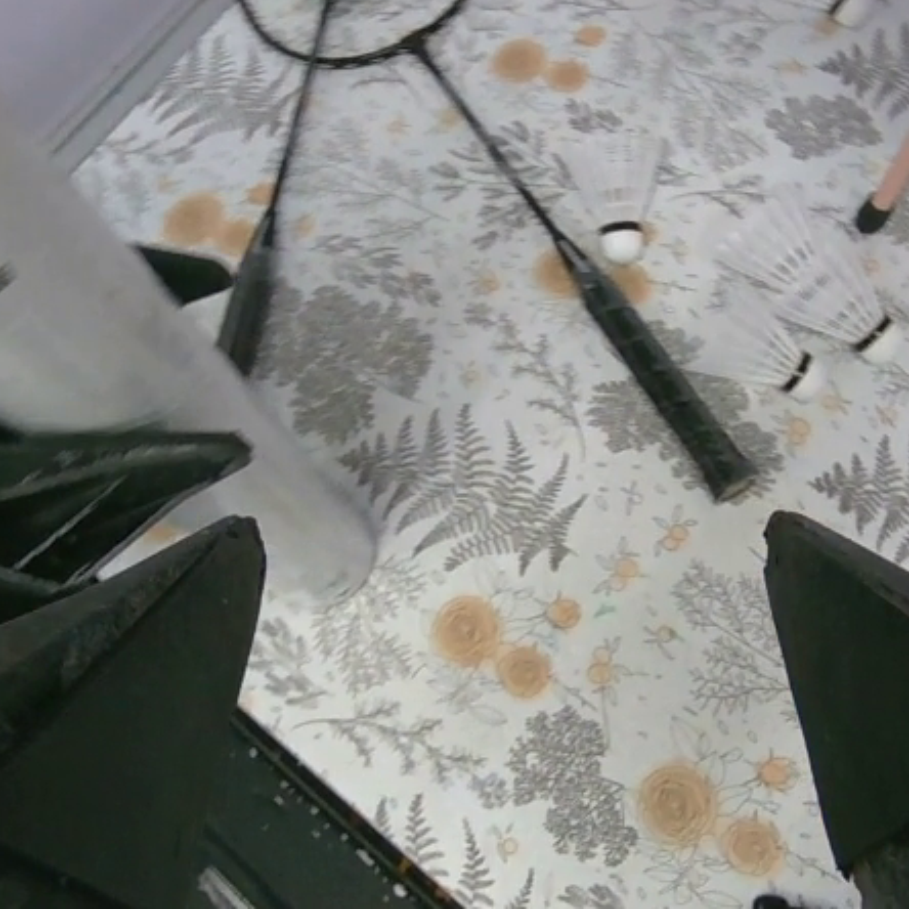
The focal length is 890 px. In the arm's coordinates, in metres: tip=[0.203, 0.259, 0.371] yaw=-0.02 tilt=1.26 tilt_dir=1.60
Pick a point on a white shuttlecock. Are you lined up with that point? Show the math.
White shuttlecock: pixel (799, 269)
Spot straight below the gripper: (628, 704)
Gap right in the picture ≈ 0.110 m
Gap up in the picture ≈ 0.232 m
Picture right, in the arm's axes = (cos(yaw), sin(yaw)) = (cos(-0.02), sin(-0.02)) = (1.000, -0.020)
Picture up, in the arm's axes = (-sin(yaw), cos(yaw)) = (0.020, 1.000)
Move = gap right * picture right + gap up * picture up = 0.110 * (1.000, -0.020) + 0.232 * (0.020, 1.000) = (0.115, 0.230) m
Target = tip + move = (0.203, 0.259) + (0.115, 0.230) = (0.318, 0.489) m
Length of the move = sqrt(0.115^2 + 0.230^2) = 0.257 m
Lined up (within 0.02 m)? 0.257 >= 0.02, so no
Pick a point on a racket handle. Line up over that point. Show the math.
Racket handle: pixel (727, 469)
Spot straight below the gripper: (628, 704)
Gap right in the picture ≈ 0.063 m
Gap up in the picture ≈ 0.123 m
Picture right, in the arm's axes = (cos(yaw), sin(yaw)) = (cos(-0.02), sin(-0.02)) = (1.000, -0.020)
Picture up, in the arm's axes = (-sin(yaw), cos(yaw)) = (0.020, 1.000)
Move = gap right * picture right + gap up * picture up = 0.063 * (1.000, -0.020) + 0.123 * (0.020, 1.000) = (0.065, 0.122) m
Target = tip + move = (0.203, 0.259) + (0.065, 0.122) = (0.268, 0.381) m
Length of the move = sqrt(0.065^2 + 0.122^2) = 0.138 m
Lined up already (within 0.02 m)? 0.138 >= 0.02, so no
